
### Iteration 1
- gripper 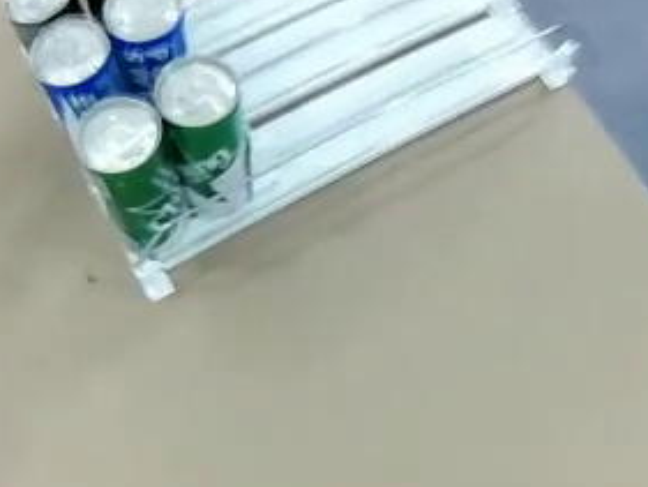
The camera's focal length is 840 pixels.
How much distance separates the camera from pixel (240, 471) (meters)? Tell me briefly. Approximately 0.548 metres.
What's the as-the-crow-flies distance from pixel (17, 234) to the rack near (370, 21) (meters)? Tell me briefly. approx 0.333 metres

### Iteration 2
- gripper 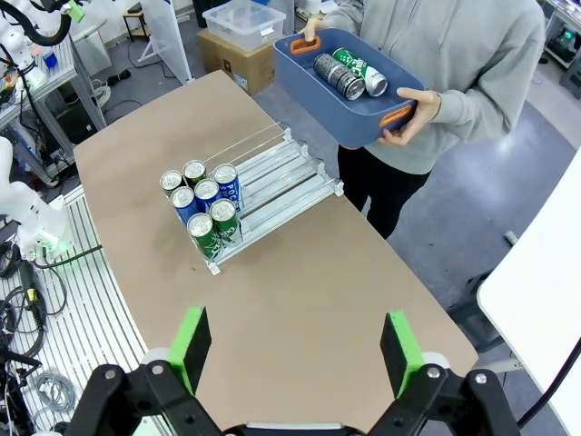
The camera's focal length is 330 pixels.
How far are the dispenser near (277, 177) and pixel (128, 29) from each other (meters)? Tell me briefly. About 3.122 metres.
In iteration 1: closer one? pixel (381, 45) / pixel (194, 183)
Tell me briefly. Going with pixel (194, 183).
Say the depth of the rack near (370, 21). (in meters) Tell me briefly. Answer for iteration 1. Around 0.679 metres.
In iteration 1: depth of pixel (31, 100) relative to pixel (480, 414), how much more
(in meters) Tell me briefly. 0.097 metres behind.
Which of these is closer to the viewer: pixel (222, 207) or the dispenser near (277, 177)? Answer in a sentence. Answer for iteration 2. Pretty sure it's pixel (222, 207).
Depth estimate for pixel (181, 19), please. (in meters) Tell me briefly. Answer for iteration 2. Estimated at 2.877 metres.
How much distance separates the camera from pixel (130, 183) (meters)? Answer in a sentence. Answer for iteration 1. I'd estimate 0.494 metres.
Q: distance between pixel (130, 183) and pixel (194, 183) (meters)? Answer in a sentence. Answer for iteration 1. It comes to 0.069 metres.
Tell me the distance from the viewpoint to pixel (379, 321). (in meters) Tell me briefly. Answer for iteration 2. Somewhere near 0.675 metres.
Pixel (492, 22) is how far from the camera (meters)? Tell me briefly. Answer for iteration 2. Close to 0.424 metres.
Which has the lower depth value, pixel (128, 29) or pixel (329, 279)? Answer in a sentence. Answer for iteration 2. Pixel (329, 279) is closer to the camera.
